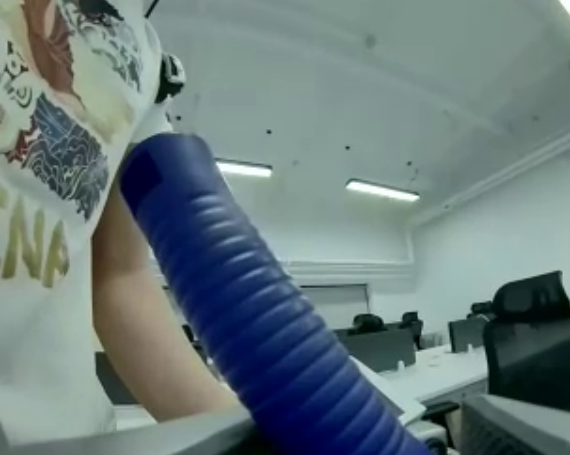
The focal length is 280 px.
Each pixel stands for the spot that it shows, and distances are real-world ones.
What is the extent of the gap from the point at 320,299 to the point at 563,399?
4.365 meters

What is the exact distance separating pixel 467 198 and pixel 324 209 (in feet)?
8.118

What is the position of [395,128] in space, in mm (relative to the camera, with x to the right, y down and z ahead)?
(1418, -1370, 3536)

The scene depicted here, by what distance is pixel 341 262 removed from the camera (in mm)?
4820

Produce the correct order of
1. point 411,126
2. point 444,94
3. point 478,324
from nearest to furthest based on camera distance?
point 478,324 → point 444,94 → point 411,126

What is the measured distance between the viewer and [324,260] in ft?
15.727

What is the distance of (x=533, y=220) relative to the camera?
2.843 metres

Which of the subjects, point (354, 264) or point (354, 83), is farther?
point (354, 264)

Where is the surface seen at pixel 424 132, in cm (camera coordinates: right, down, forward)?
(183.7, -137.1, 351.2)

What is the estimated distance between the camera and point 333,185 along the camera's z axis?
4943 mm

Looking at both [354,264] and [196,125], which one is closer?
[196,125]

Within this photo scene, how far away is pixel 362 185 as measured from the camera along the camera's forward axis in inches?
148.67

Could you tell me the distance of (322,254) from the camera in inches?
190.11

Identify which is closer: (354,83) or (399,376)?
(399,376)

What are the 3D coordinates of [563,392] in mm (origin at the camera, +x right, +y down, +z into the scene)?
(923, 578, 561)

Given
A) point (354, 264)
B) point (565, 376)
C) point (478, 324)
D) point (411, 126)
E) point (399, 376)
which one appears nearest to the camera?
point (565, 376)

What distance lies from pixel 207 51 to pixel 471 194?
13.193ft

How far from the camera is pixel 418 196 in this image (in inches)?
161.12

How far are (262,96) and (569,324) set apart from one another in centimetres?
347.2

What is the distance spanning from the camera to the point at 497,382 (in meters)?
0.862

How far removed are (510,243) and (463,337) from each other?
2448 mm

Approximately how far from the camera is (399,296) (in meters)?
5.056

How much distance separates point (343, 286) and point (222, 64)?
3895mm
